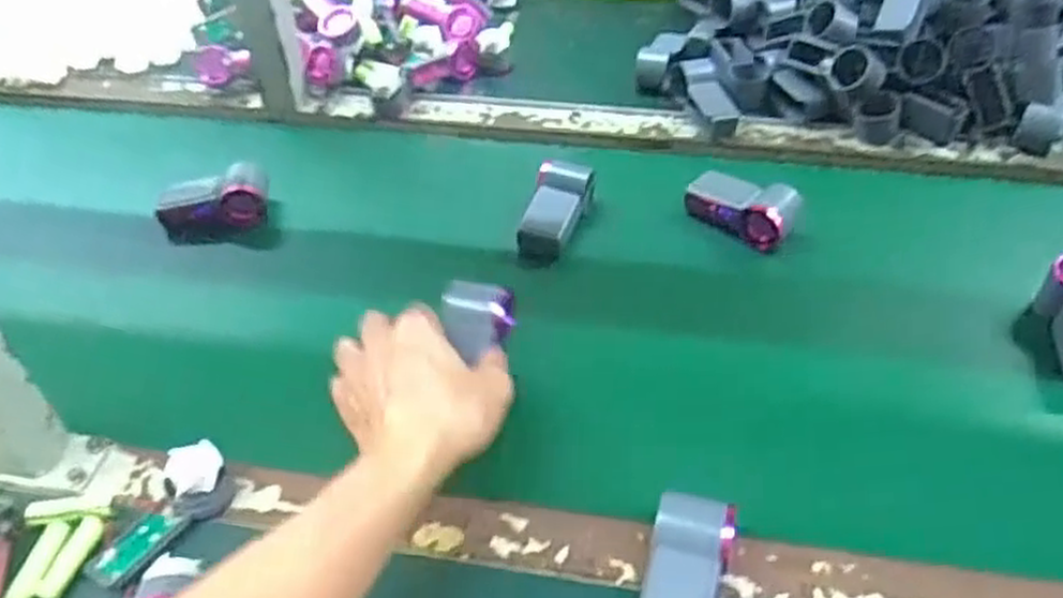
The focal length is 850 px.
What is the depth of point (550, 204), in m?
0.702
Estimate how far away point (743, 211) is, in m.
0.701
